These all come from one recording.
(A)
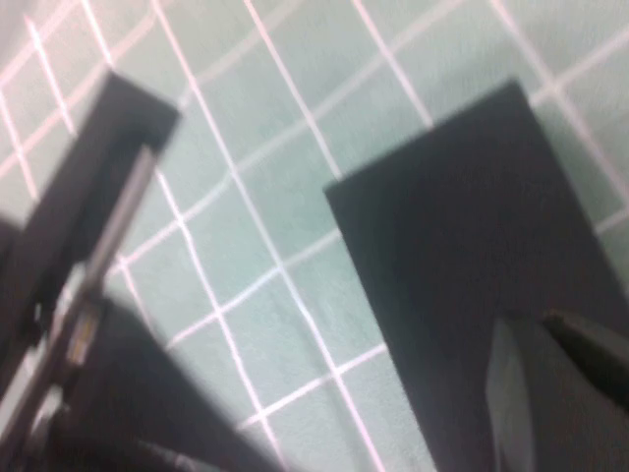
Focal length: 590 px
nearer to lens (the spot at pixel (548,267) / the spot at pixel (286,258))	spot at pixel (548,267)
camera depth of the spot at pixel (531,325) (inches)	4.2
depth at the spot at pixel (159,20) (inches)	14.0
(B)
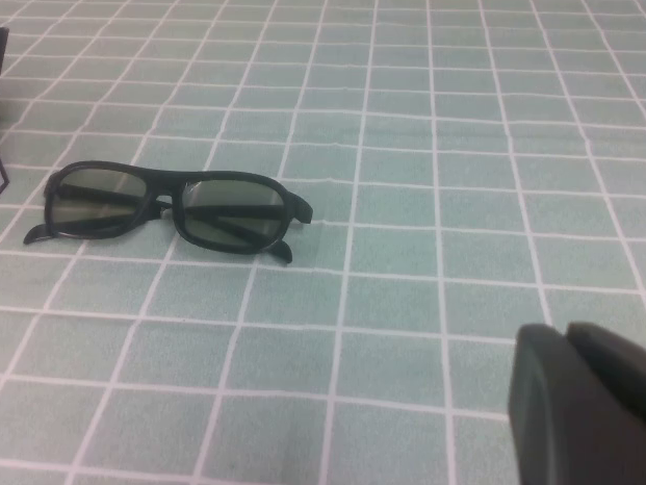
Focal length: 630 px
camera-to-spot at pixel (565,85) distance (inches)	20.9
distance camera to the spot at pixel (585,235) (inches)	14.9
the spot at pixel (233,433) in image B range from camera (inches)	11.1
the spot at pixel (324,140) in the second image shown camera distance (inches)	18.8
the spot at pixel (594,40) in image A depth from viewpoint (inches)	9.0
